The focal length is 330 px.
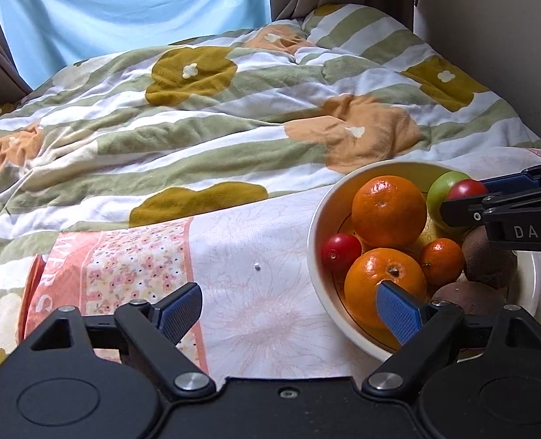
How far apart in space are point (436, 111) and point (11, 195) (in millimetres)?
1061

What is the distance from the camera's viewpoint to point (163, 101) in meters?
0.767

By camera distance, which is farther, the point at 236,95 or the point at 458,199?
the point at 236,95

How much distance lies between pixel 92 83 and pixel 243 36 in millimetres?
538

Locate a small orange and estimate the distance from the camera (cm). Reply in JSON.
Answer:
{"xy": [442, 261], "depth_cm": 21.8}

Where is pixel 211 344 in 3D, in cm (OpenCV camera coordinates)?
(-4.5, 9.5, 23.4)

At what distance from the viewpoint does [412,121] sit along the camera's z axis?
639mm

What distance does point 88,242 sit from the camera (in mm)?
324

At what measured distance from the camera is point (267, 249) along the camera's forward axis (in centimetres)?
28.4

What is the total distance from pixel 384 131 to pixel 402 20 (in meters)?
0.892

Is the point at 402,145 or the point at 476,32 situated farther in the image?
the point at 476,32

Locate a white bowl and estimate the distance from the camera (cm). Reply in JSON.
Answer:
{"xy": [324, 294], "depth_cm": 21.5}

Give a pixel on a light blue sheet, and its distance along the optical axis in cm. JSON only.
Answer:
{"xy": [131, 4], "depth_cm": 103.7}

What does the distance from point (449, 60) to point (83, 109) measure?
1.280 meters

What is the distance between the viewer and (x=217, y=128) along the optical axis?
68.3 cm

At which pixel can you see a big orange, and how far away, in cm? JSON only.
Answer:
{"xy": [389, 211], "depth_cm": 23.2}

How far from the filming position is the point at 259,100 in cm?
70.8

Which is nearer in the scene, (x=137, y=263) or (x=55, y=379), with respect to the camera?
(x=55, y=379)

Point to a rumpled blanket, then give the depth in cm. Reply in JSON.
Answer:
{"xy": [206, 127], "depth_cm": 68.6}

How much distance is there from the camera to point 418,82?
0.758 m

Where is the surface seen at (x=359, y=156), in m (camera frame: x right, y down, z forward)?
(0.166, -0.118, 0.594)

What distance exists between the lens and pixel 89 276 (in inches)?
10.94

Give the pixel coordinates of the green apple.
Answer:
[442, 191]
